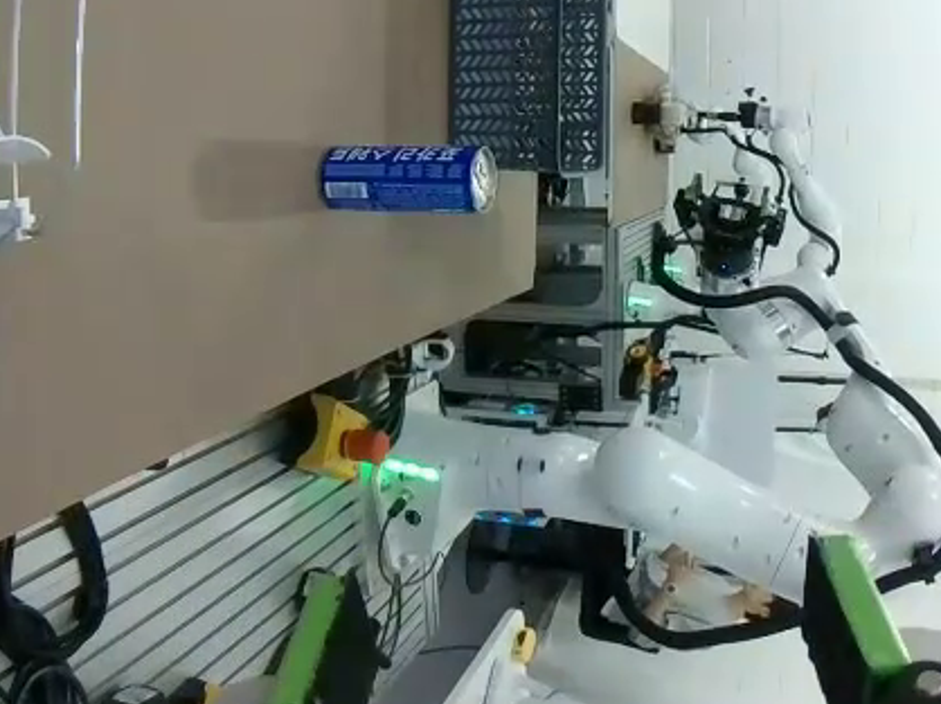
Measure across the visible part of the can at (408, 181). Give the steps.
True span ≈ 4.9 cm
Edges: (408, 147), (408, 210)
Span in the image = 210 − 147 = 63 px
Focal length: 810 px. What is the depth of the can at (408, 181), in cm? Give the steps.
Depth = focal length × true span ÷ span in the image = 810 × 4.9 ÷ 63 = 63.0 cm
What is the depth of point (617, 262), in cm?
277.9
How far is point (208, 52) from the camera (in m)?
0.465
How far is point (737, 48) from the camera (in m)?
4.486
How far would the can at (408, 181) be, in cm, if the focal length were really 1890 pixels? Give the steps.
Depth = focal length × true span ÷ span in the image = 1890 × 4.9 ÷ 63 = 147.0 cm
